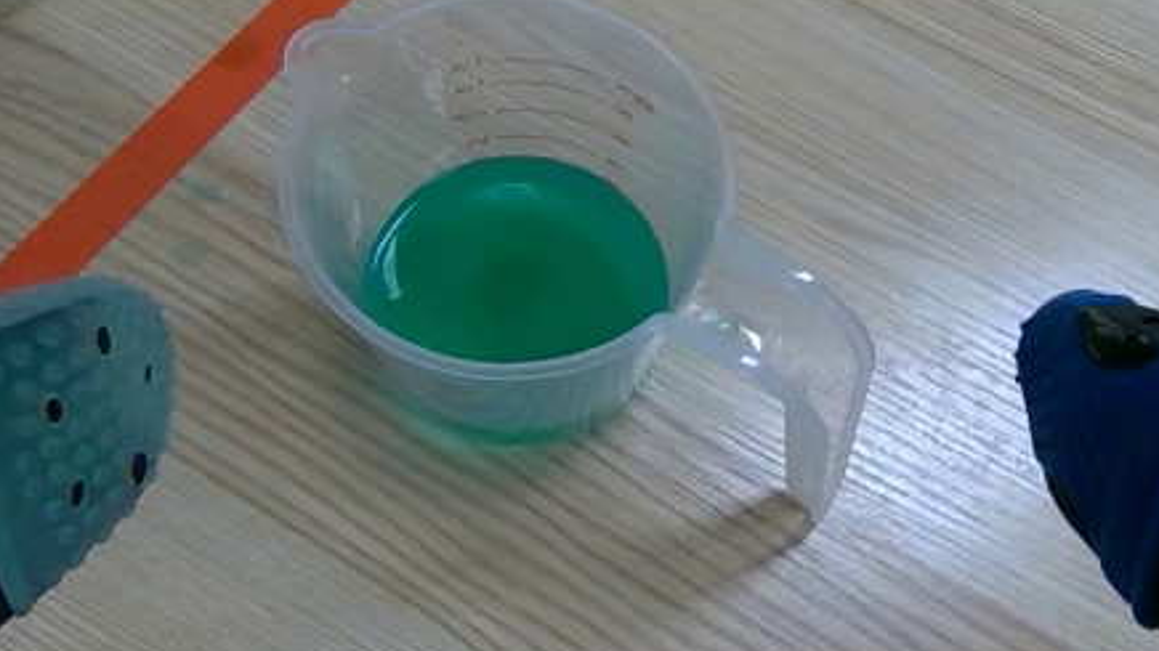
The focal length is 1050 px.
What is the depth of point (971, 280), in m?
0.322
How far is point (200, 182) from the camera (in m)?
0.304
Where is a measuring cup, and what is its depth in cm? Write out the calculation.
Pixel: (482, 73)
Edges: (522, 439), (628, 22)
Span in pixels = √((628 - 522)² + (439 - 22)²) = 430 px
Actual span ≈ 10.9 cm
Distance = focal length × actual span / span in pixels = 1050 × 10.9 / 430 = 26.6 cm
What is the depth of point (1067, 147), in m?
0.348
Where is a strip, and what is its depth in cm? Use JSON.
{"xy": [171, 139], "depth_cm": 30.9}
